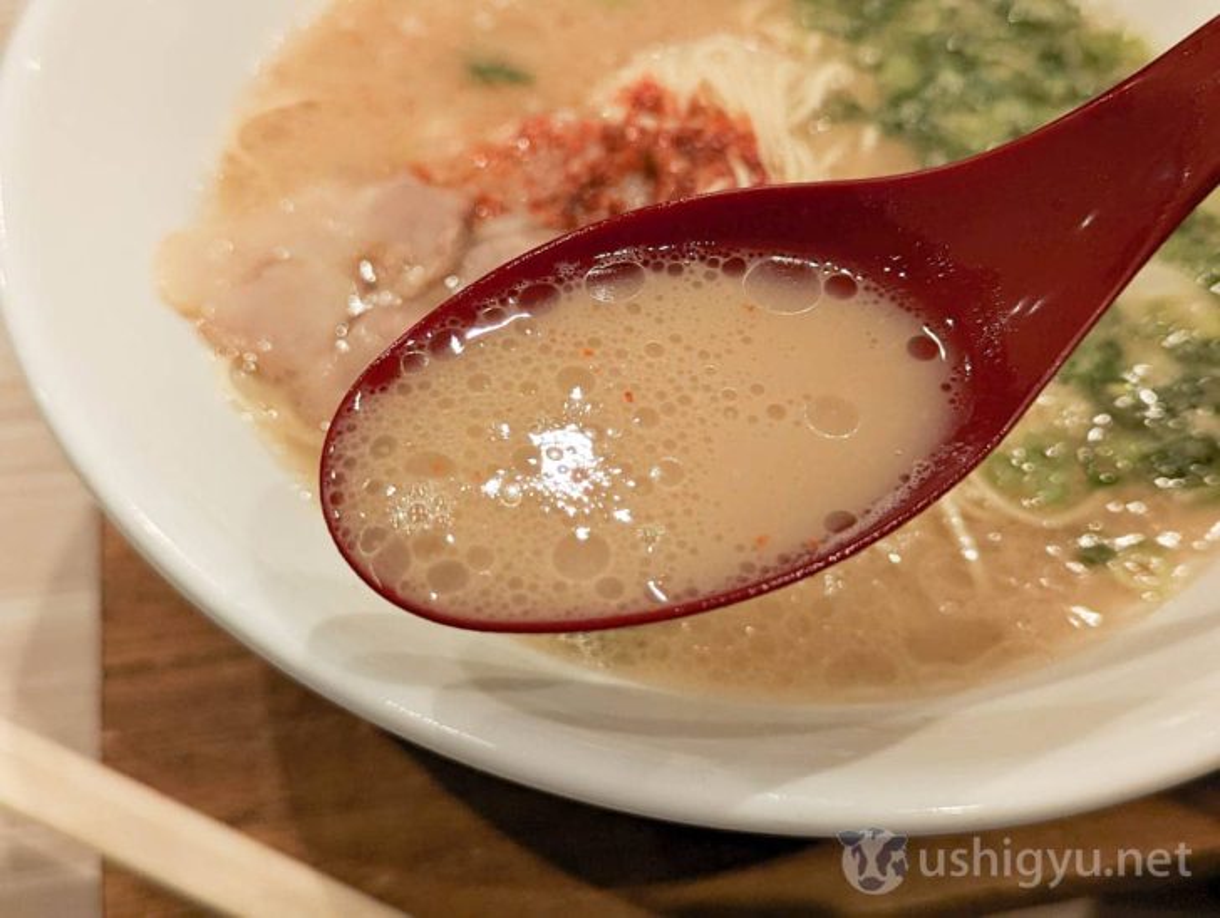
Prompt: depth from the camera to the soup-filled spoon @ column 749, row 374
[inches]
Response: 8.0 inches

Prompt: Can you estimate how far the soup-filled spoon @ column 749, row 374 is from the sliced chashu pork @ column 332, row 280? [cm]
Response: 6.8 centimeters

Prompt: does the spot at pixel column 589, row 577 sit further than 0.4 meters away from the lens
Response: no

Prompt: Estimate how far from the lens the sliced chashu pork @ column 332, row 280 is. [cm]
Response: 23.9 centimeters

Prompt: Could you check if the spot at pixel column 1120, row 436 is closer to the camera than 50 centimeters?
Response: yes

